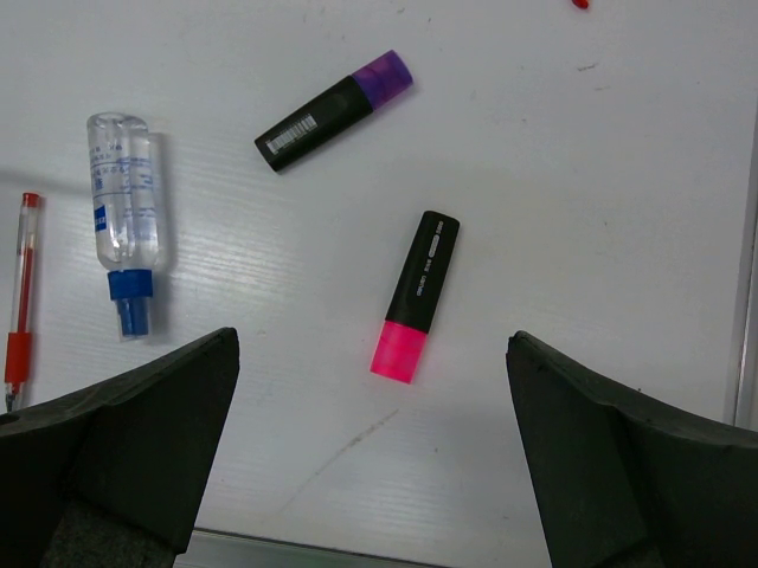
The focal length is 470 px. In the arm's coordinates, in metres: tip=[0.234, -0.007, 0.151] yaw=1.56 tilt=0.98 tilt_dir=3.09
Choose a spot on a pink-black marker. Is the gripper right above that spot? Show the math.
Pink-black marker: at (409, 318)
Going straight down, the gripper lands at: (369, 336)
Gap right in the image ≈ 0.023 m
Gap up in the image ≈ 0.010 m
Image right, in the arm's axes = (cos(yaw), sin(yaw)) = (cos(1.56), sin(1.56)) = (0.011, 1.000)
Image up, in the arm's axes = (-sin(yaw), cos(yaw)) = (-1.000, 0.011)
Move = gap right × image right + gap up × image up = 0.023 × (0.011, 1.000) + 0.010 × (-1.000, 0.011) = (-0.010, 0.023) m
Target = tip + move = (0.234, -0.007) + (-0.010, 0.023) = (0.224, 0.016) m
Distance to move = √((-0.010)² + 0.023²) = 0.025 m
Lined up (within 0.02 m)? 0.025 ≥ 0.02, so no
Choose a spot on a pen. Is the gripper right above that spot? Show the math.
Pen: at (19, 337)
Going straight down, the gripper lands at: (369, 336)
Gap right in the image ≈ -0.206 m
Gap up in the image ≈ -0.001 m
Image right, in the arm's axes = (cos(yaw), sin(yaw)) = (cos(1.56), sin(1.56)) = (0.011, 1.000)
Image up, in the arm's axes = (-sin(yaw), cos(yaw)) = (-1.000, 0.011)
Move = gap right × image right + gap up × image up = -0.206 × (0.011, 1.000) + (-0.001) × (-1.000, 0.011) = (-0.001, -0.206) m
Target = tip + move = (0.234, -0.007) + (-0.001, -0.206) = (0.233, -0.213) m
Distance to move = √((-0.001)² + (-0.206)²) = 0.206 m
Lined up (within 0.02 m)? 0.206 ≥ 0.02, so no
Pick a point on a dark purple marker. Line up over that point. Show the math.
Dark purple marker: at (346, 103)
Going straight down, the gripper lands at: (369, 336)
Gap right in the image ≈ -0.015 m
Gap up in the image ≈ 0.141 m
Image right, in the arm's axes = (cos(yaw), sin(yaw)) = (cos(1.56), sin(1.56)) = (0.011, 1.000)
Image up, in the arm's axes = (-sin(yaw), cos(yaw)) = (-1.000, 0.011)
Move = gap right × image right + gap up × image up = -0.015 × (0.011, 1.000) + 0.141 × (-1.000, 0.011) = (-0.141, -0.013) m
Target = tip + move = (0.234, -0.007) + (-0.141, -0.013) = (0.093, -0.020) m
Distance to move = √((-0.141)² + (-0.013)²) = 0.142 m
Lined up before the move (within 0.02 m)? 0.142 ≥ 0.02, so no
